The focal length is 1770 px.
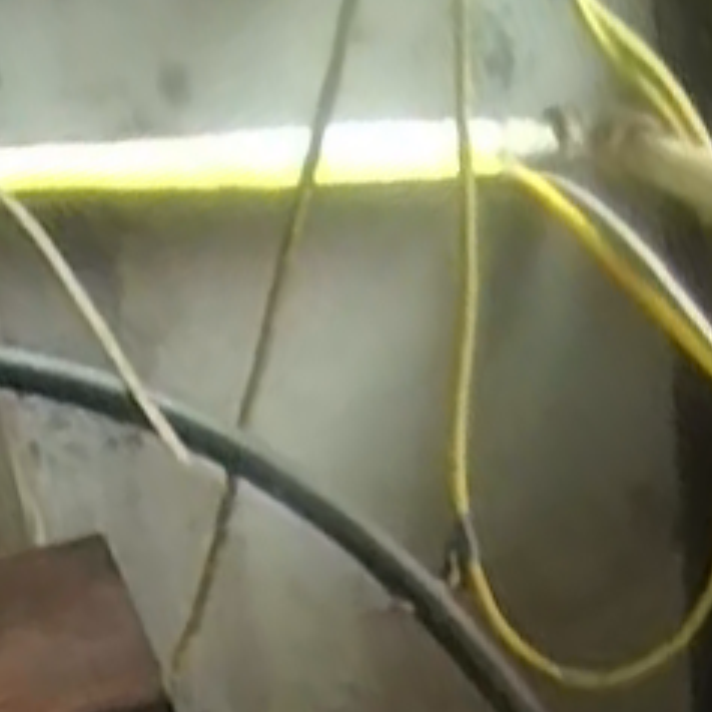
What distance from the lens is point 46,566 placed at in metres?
0.704

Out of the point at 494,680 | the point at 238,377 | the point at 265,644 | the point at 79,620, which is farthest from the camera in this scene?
the point at 265,644

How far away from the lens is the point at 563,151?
90.8 cm

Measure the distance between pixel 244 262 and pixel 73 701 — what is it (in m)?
0.268

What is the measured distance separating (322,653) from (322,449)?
130mm

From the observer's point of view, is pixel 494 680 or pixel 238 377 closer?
pixel 494 680

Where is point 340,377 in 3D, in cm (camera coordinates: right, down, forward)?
(-0.8, 1.1, 87.9)

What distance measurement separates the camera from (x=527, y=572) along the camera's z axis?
3.434 feet

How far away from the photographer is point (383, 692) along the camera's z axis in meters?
1.000

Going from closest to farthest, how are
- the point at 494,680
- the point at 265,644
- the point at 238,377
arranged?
the point at 494,680 → the point at 238,377 → the point at 265,644

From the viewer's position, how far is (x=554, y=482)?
1034mm

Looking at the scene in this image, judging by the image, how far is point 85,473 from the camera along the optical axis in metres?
0.847

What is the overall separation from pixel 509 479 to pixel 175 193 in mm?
329

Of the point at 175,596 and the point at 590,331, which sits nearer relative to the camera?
the point at 175,596

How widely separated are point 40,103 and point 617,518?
44.6cm

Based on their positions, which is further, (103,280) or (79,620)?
(103,280)

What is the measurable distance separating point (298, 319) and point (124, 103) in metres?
0.128

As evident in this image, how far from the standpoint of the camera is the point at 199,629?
87.7 centimetres

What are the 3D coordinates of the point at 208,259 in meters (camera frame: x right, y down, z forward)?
(-0.067, -0.043, 0.806)

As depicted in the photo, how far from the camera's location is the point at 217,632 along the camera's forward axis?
0.896 m

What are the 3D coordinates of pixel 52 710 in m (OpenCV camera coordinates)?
(-0.104, 0.122, 0.600)

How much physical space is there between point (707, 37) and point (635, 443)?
233 mm

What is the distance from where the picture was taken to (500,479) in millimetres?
1021
